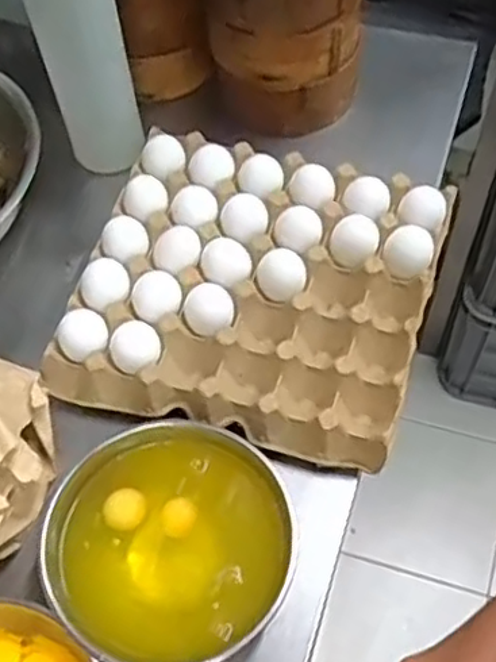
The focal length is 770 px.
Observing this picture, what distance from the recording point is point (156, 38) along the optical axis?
0.75 m

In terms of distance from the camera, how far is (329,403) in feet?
2.05

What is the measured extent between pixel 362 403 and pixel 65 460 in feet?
0.81

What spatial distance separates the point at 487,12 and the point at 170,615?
1161 mm

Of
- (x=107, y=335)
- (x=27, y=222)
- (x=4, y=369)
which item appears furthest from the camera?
(x=27, y=222)

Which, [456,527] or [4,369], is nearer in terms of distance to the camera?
[4,369]

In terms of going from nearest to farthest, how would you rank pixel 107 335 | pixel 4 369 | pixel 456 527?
pixel 4 369, pixel 107 335, pixel 456 527

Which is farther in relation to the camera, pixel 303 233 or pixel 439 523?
pixel 439 523

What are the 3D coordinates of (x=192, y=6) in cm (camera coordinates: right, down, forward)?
(-5.0, -28.8, 71.1)

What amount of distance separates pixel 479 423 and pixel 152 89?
965mm

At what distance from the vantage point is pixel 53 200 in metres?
0.75

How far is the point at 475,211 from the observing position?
3.919 feet

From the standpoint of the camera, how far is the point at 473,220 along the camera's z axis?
1197 millimetres

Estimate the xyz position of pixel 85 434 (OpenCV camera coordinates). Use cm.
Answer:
(-13.5, 8.6, 63.8)

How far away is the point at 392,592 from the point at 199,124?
0.88 metres

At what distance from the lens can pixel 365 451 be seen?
58.1 cm

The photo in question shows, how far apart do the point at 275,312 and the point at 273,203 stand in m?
0.10

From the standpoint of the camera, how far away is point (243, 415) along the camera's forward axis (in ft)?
1.98

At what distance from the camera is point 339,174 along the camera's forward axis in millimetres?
694

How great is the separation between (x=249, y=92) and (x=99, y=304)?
10.20 inches

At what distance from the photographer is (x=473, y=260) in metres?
1.25

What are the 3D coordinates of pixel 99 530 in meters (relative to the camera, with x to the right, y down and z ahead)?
(-0.106, 0.142, 0.542)

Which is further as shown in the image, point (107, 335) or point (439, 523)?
point (439, 523)
